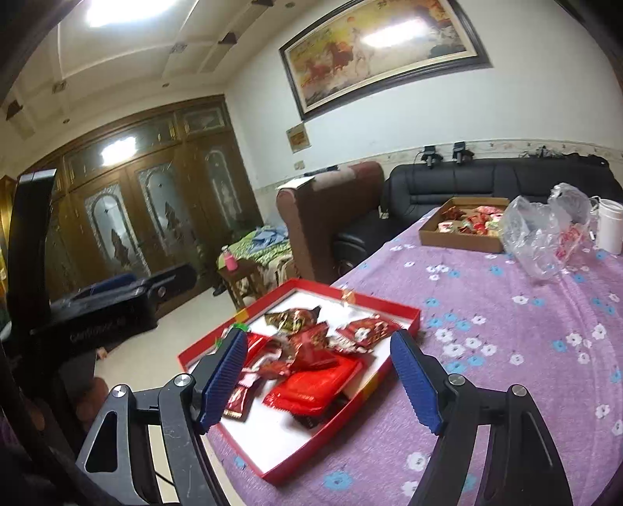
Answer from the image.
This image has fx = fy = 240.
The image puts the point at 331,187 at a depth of 1.50 m.
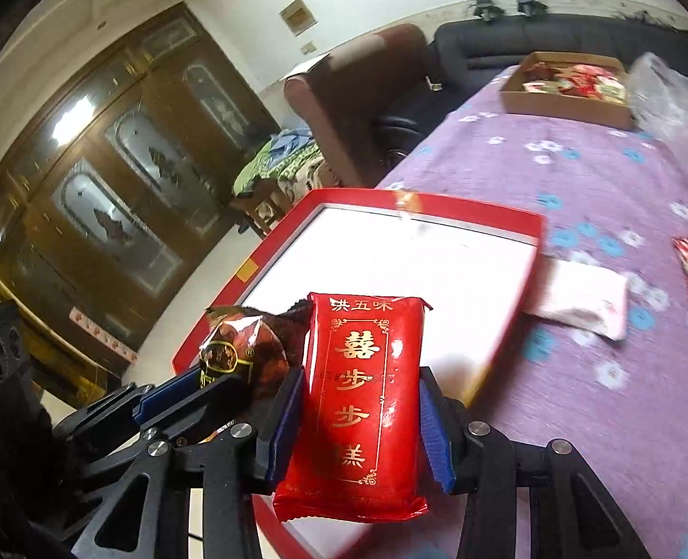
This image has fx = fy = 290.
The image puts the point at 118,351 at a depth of 2.26 m.
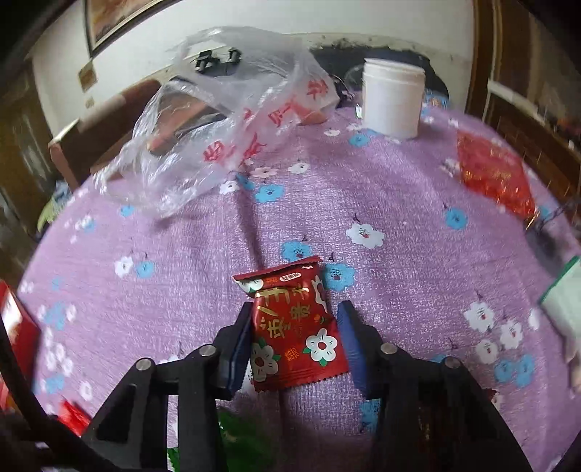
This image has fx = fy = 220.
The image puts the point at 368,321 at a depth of 0.12 m.
